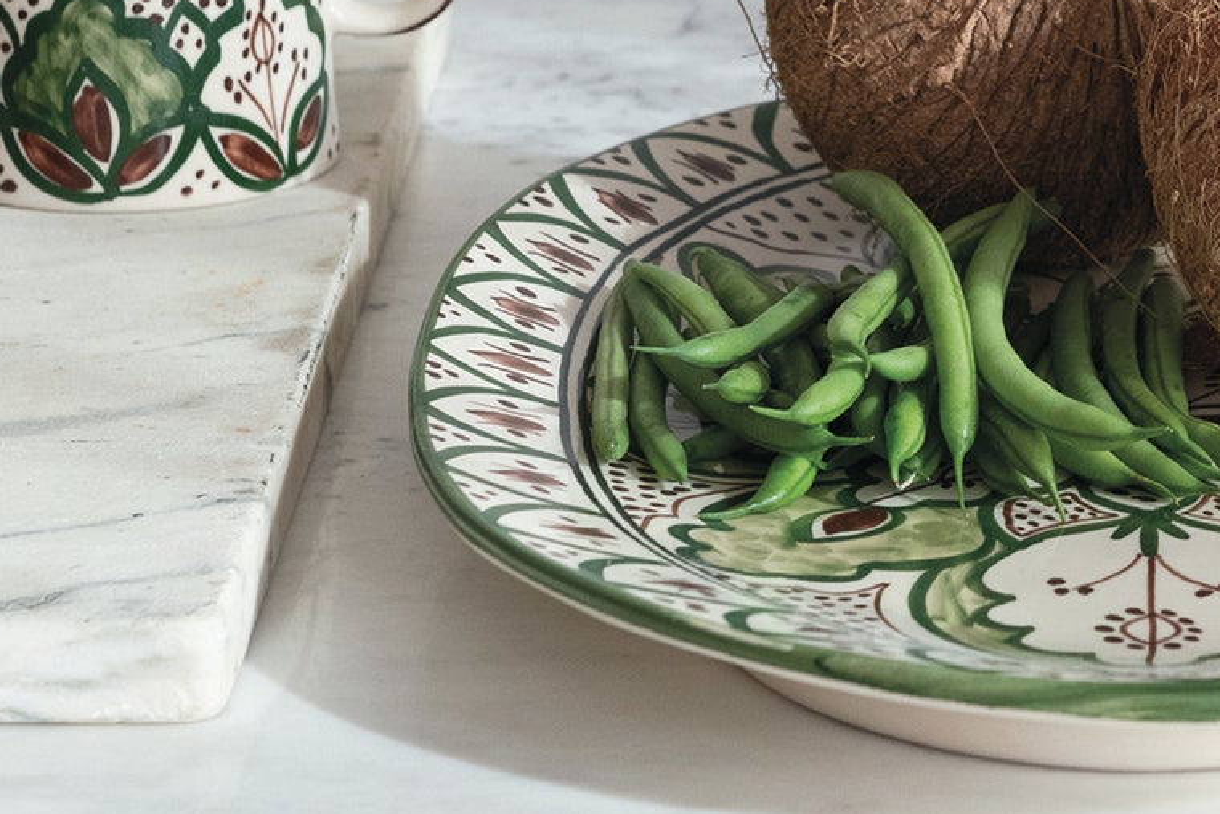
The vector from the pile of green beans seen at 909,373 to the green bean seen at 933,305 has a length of 2.0 centimeters.
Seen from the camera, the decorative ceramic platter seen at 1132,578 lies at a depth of 78.1 centimeters.
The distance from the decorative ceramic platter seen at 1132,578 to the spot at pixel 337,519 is 17.4 centimeters.
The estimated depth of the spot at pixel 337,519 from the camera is 82.5 centimeters.
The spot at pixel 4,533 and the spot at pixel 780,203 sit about 23.4 centimeters from each other.
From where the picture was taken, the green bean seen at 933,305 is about 83.3 centimeters away.
